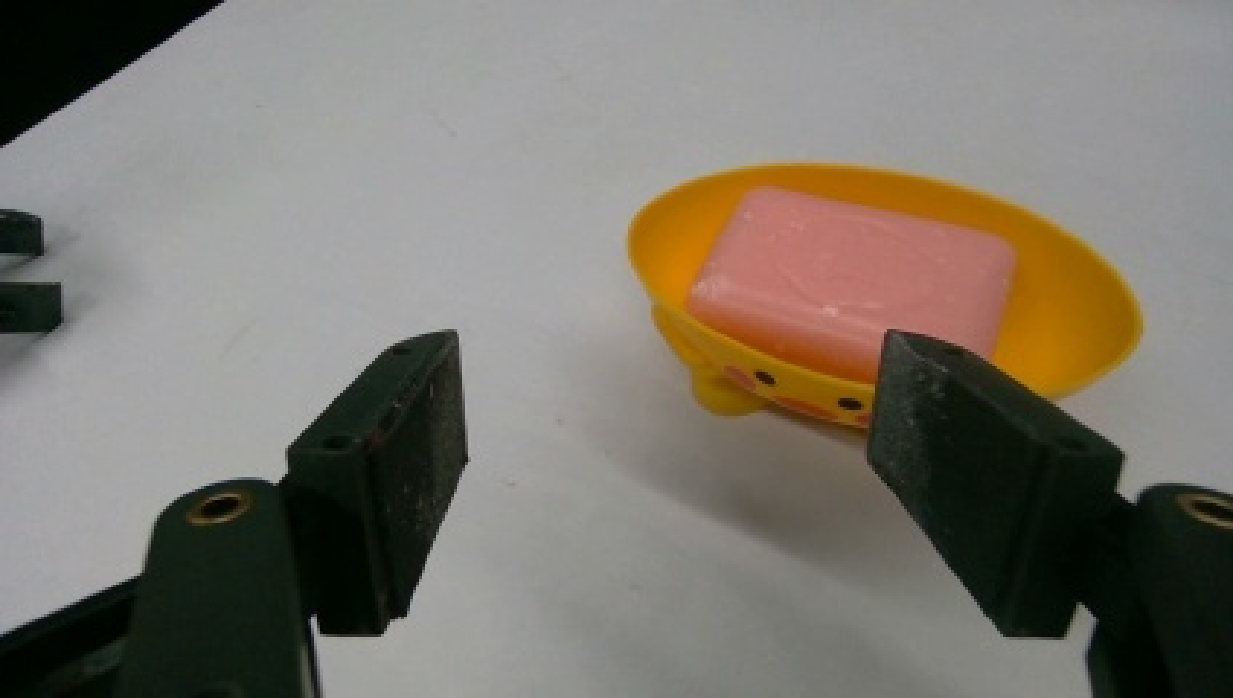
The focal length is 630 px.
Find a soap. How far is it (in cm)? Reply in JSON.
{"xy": [827, 269], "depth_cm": 16.5}
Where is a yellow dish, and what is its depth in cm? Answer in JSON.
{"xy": [1071, 321], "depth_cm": 15.7}
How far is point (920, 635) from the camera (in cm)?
16.1
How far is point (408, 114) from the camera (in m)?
0.36
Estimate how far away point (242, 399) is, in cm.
25.4
